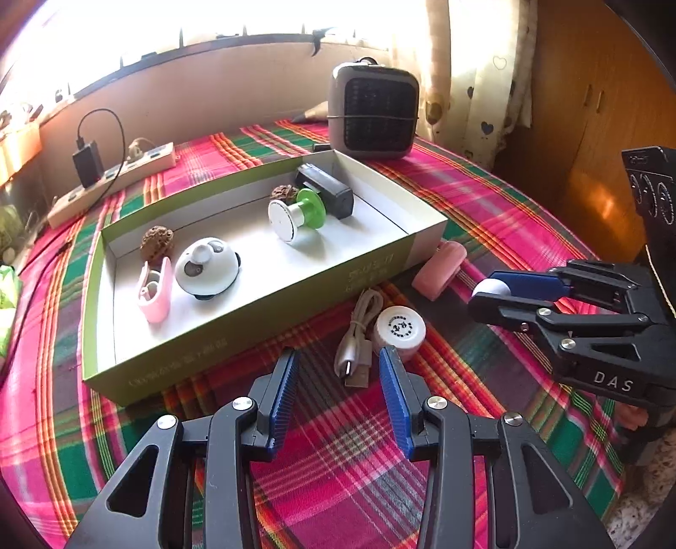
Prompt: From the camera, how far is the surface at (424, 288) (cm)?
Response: It's 15.5 centimeters away.

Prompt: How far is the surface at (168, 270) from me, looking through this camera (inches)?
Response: The surface at (168, 270) sits about 6.0 inches away.

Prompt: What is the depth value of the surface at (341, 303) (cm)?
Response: About 15.9 centimeters from the camera.

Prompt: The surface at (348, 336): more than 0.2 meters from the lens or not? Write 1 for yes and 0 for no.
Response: 0

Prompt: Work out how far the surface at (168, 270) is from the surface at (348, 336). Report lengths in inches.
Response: About 5.1 inches apart.

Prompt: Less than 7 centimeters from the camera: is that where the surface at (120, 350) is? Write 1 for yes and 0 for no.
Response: 0

